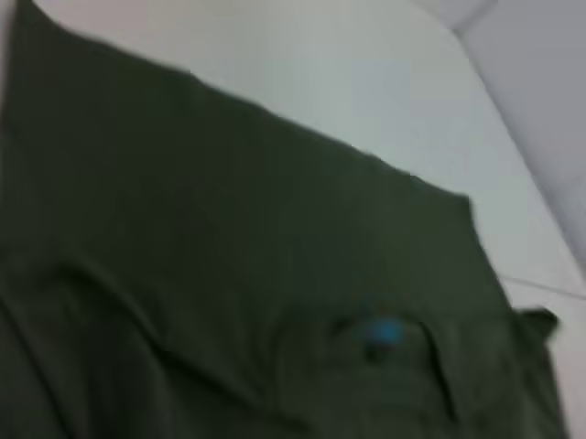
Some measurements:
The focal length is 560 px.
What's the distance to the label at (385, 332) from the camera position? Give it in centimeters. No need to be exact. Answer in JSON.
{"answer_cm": 42}

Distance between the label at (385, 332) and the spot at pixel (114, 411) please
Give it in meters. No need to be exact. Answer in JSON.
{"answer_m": 0.23}

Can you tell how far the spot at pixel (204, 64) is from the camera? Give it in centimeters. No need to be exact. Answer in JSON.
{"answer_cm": 47}

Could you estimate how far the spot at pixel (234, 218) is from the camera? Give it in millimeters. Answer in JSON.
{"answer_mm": 382}

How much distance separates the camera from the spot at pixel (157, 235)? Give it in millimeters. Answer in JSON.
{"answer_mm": 330}

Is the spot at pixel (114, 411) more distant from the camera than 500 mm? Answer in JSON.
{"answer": false}

